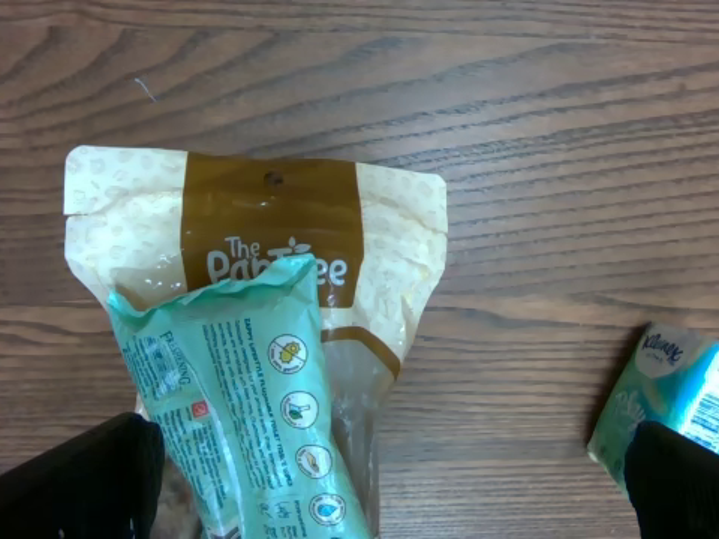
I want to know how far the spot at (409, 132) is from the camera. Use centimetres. 22.3
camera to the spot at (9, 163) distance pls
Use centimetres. 22.0
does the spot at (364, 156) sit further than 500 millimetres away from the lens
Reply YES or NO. NO.
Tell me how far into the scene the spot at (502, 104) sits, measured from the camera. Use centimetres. 22.3
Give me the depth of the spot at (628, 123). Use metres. 0.225
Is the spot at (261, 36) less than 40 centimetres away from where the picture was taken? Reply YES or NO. YES.
